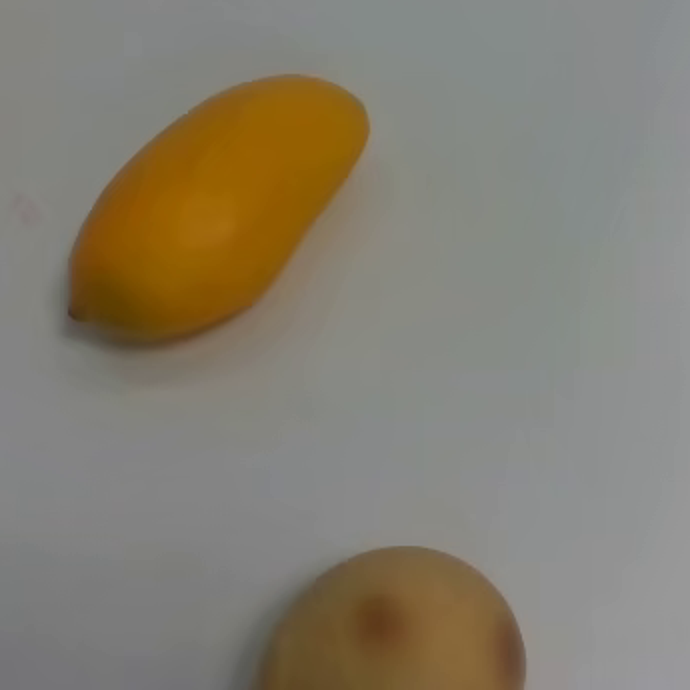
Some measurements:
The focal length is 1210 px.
end effector approach distance the round tan fruit at pixel x=405, y=619: 5.9 inches
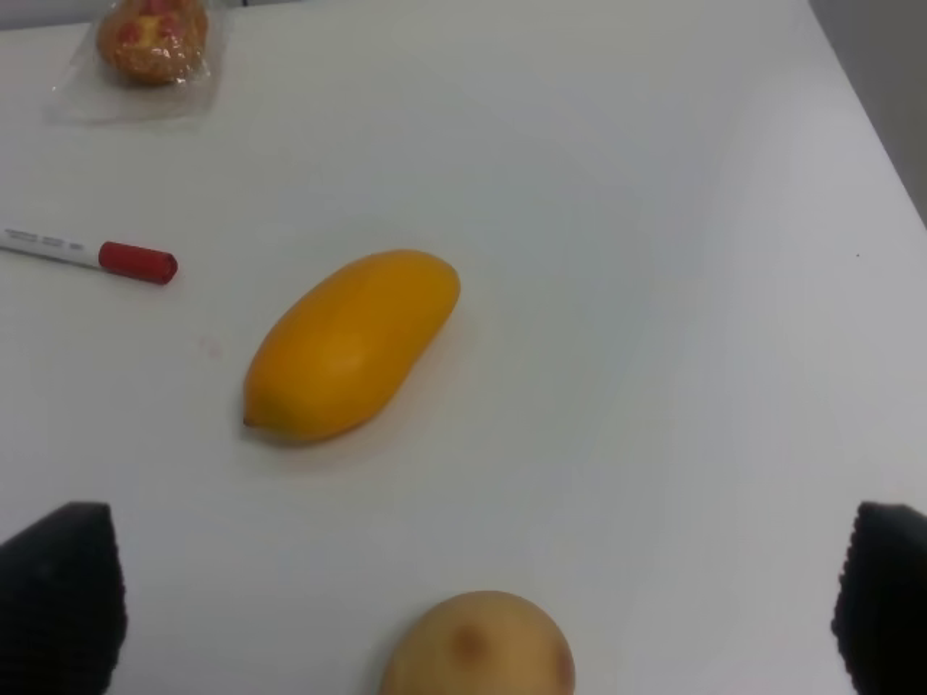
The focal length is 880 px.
end effector approach distance the round tan fruit at pixel x=484, y=643: 5.9 inches
